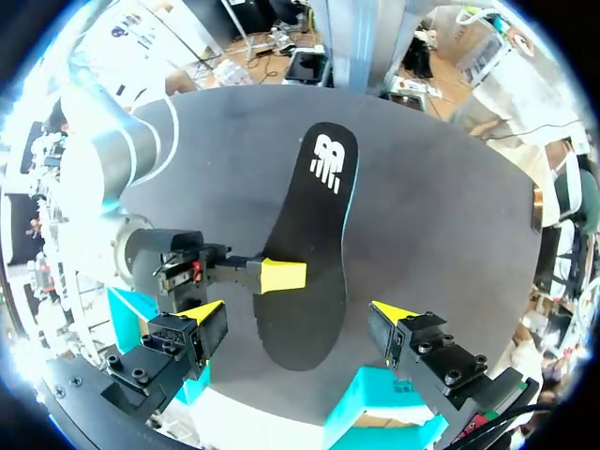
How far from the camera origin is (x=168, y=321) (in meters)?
0.072

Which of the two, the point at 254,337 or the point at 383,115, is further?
the point at 254,337

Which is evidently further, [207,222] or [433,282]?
[207,222]

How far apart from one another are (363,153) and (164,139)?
0.585 metres

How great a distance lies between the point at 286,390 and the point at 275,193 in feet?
1.757

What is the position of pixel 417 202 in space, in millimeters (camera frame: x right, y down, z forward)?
(256, -59, 367)

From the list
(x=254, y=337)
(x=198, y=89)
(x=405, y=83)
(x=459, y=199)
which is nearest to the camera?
(x=459, y=199)

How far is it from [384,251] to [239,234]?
31.9 centimetres

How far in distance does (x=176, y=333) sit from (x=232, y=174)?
423mm

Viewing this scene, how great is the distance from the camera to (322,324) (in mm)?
162

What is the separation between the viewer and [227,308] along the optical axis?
449 mm

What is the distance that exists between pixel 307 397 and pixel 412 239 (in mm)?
511

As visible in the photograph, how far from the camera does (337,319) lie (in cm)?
16.2

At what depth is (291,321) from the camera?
0.541 ft

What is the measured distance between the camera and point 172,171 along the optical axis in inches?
18.55

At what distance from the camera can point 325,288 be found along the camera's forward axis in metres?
0.161

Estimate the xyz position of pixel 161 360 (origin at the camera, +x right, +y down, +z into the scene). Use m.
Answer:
(-0.052, 0.049, 0.049)

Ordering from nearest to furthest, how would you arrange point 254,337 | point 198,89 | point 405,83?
1. point 254,337
2. point 405,83
3. point 198,89

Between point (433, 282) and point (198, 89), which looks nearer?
point (433, 282)

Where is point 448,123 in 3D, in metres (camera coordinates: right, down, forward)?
(0.384, -0.272, 0.342)

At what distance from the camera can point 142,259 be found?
6.02 inches

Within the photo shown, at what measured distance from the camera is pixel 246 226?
433 millimetres

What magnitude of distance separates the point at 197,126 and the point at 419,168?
583mm
